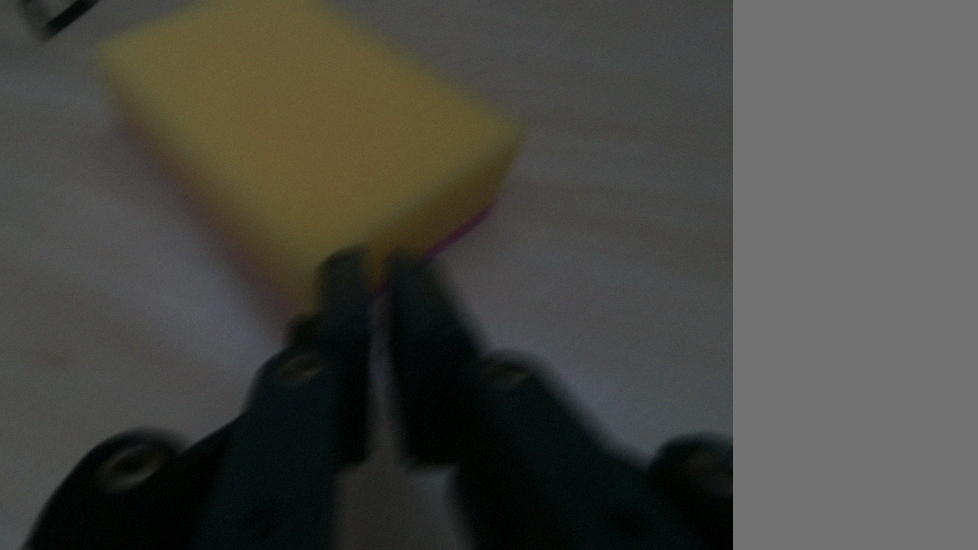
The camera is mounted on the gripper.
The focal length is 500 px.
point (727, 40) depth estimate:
8.2 inches.
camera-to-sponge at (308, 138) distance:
4.2 inches.
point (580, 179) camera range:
6.3 inches.
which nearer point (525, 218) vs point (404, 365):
Point (404, 365).
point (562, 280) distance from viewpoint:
5.5 inches.
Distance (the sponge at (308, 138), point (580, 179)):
3.8 inches.
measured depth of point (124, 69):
5.0 inches.
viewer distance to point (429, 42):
7.9 inches.
